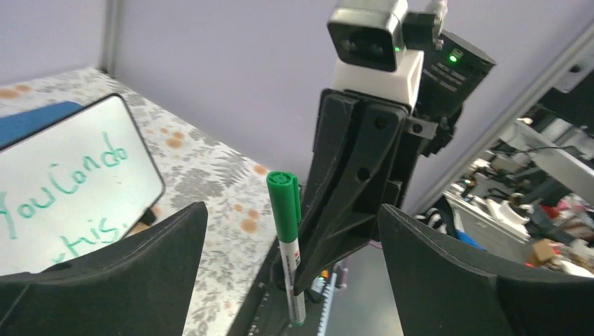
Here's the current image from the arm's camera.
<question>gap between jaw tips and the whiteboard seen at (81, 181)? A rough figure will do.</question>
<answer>42 cm.</answer>
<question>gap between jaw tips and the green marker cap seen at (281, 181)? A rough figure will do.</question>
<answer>2 cm.</answer>
